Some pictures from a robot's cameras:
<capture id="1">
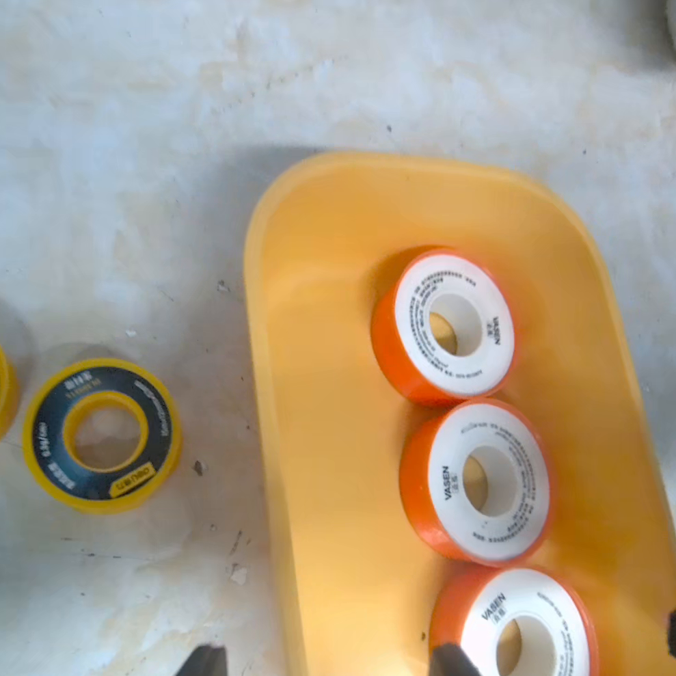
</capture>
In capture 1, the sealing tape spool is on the right.
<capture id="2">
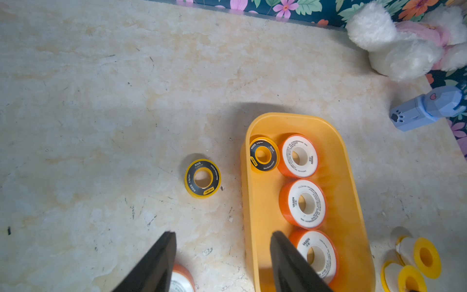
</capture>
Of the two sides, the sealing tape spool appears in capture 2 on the right.
